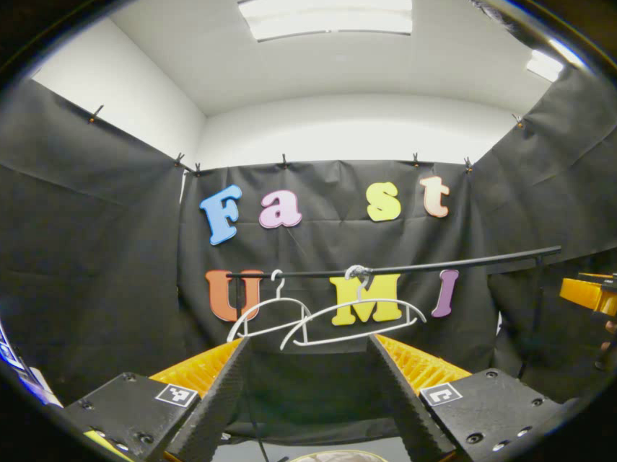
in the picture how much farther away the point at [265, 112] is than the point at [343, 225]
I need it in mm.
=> 800 millimeters
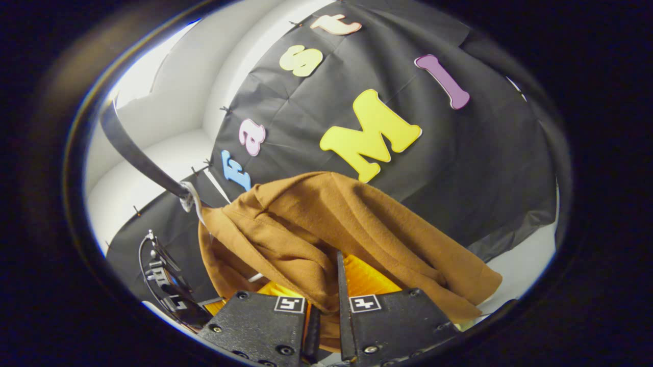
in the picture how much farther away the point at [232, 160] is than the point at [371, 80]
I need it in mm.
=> 445 millimeters
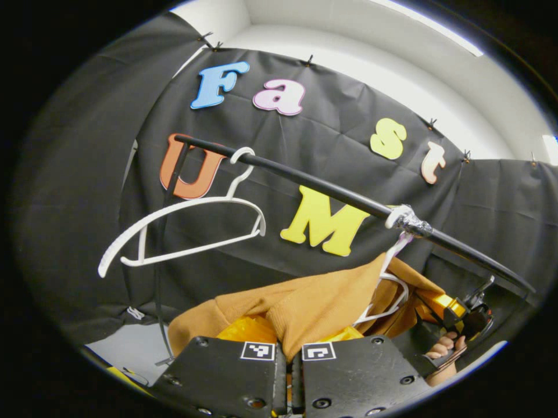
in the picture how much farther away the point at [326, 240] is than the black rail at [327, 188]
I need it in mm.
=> 583 millimeters
